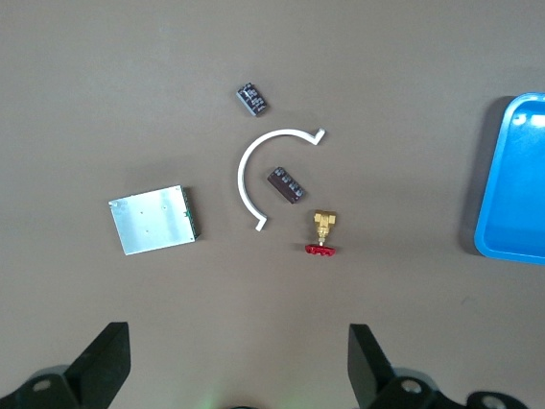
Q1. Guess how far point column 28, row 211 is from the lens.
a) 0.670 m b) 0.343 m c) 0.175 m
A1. a)

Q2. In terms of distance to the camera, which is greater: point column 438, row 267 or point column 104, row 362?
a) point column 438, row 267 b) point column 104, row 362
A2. a)

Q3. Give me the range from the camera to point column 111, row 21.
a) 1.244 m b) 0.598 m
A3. b)

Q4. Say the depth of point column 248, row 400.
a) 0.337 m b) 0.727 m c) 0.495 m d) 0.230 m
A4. b)

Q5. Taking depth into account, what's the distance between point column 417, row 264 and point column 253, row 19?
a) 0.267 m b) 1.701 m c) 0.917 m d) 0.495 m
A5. d)

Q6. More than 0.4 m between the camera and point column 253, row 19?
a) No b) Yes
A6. b)

